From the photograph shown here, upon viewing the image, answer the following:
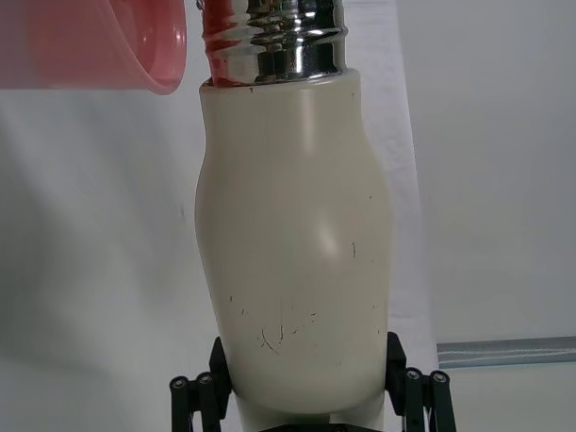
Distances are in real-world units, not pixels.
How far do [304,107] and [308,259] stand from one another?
44mm

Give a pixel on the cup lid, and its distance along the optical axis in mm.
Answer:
[102, 41], 88 mm

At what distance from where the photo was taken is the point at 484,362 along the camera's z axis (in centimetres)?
72.6

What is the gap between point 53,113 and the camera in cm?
18.8

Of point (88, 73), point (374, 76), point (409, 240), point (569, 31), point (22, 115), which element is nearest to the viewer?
point (88, 73)

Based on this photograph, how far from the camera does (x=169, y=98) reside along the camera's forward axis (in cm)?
36.0

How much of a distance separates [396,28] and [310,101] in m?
0.627

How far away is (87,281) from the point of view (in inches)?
8.02

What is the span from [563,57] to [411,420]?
83.0 cm

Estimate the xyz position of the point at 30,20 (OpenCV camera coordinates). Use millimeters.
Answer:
(-59, -45, 87)

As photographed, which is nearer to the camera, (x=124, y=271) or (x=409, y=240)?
(x=124, y=271)

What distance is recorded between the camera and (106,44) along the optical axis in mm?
88

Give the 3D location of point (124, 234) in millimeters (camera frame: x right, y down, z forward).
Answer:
(-110, 13, 251)

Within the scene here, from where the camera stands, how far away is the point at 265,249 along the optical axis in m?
0.114

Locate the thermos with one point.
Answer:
[294,258]

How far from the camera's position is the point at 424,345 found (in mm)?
546

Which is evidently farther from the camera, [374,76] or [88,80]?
[374,76]

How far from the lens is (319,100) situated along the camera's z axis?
0.333ft

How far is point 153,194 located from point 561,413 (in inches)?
33.59
